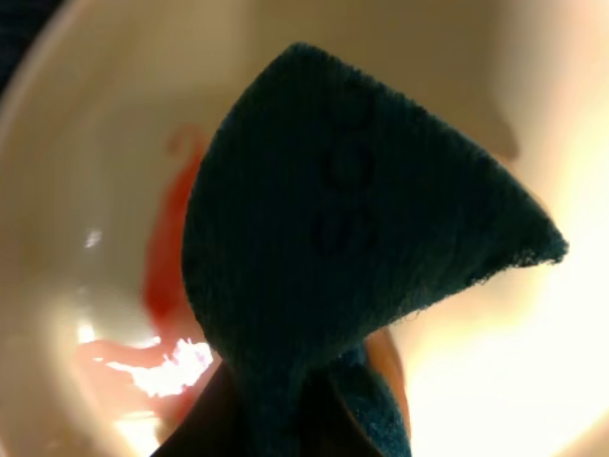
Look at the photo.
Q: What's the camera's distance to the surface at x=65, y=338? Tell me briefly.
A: Depth: 103 mm.
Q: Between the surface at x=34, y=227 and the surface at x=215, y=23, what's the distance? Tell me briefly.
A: roughly 63 mm
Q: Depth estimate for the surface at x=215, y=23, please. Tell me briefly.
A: 91 mm.
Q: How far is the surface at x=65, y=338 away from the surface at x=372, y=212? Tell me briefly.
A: Estimated: 86 mm.
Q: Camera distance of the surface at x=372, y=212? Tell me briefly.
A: Around 73 mm.
